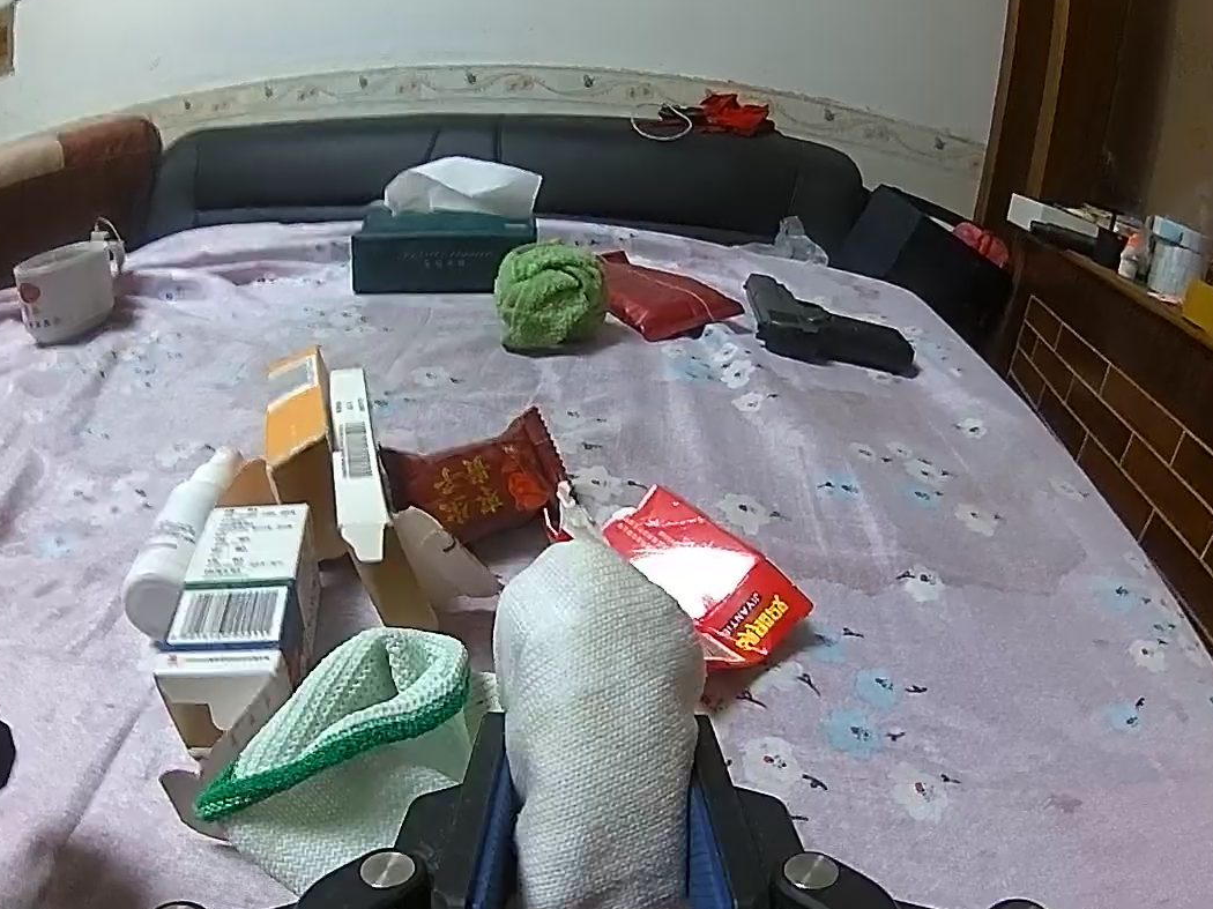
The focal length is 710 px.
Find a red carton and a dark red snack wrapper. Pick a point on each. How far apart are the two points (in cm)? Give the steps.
Red carton: pixel (739, 605), depth ≈ 23.0 cm
Dark red snack wrapper: pixel (496, 485), depth ≈ 25.3 cm
Offset in the image plane ≈ 9.3 cm
Depth offset = 25.3 - 23.0 = 2.3 cm
Total distance = √(offset in the image plane² + depth offset²) = √(9.3² + 2.3²) = 9.6 cm
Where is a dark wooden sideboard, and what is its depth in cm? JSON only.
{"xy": [1176, 448], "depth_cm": 61.5}
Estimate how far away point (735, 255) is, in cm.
64.4
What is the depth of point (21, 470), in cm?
26.8
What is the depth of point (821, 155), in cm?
138.2
